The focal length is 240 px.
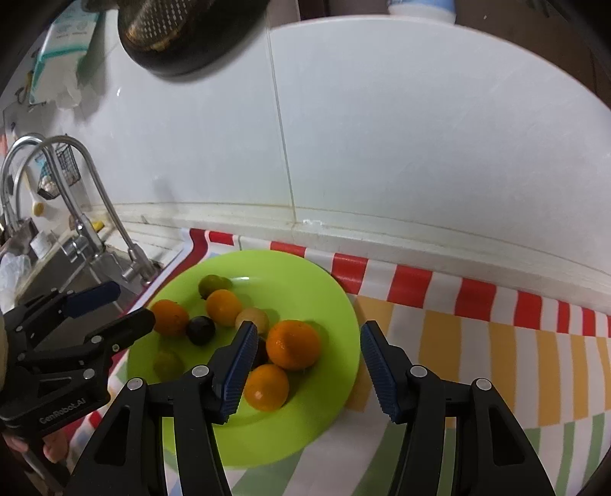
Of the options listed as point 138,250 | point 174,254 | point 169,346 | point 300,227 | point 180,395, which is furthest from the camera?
point 174,254

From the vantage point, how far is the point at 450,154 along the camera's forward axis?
149 millimetres

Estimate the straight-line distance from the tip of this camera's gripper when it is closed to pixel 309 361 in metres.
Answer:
0.043

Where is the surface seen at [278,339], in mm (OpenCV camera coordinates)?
(-21, 54, 157)

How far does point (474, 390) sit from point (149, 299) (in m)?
0.323

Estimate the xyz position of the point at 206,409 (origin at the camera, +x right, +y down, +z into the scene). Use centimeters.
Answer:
(-3.4, 4.8, 6.1)

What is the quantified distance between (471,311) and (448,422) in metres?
0.113

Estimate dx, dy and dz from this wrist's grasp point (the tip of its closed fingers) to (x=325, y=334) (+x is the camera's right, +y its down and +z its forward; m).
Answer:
(0.012, 0.021, 0.053)

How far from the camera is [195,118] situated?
0.201 m

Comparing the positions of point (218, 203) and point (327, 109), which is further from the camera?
point (218, 203)

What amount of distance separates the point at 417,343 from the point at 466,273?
88 millimetres

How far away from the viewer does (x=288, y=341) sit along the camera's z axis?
15.5 cm

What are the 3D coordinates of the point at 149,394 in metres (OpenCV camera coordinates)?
(-0.058, 0.048, 0.061)

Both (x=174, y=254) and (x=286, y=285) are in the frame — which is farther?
(x=174, y=254)

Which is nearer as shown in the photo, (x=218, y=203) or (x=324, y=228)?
(x=324, y=228)

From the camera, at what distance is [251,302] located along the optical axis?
0.224 metres

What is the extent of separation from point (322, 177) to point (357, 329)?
0.449ft

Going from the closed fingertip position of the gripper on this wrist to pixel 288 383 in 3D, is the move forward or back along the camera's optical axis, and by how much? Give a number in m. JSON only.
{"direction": "forward", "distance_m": 0.018}

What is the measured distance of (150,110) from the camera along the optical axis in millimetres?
204

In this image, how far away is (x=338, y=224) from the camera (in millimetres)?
237

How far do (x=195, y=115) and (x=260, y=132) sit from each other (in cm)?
8.7

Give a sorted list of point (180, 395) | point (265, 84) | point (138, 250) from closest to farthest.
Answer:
1. point (180, 395)
2. point (265, 84)
3. point (138, 250)

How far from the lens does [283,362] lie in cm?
15.3

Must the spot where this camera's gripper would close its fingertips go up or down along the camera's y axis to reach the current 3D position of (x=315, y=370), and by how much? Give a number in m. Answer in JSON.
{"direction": "down", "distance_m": 0.043}

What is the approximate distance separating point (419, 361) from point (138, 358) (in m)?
0.255

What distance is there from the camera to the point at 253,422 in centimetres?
13.6

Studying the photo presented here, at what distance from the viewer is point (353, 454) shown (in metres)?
0.120
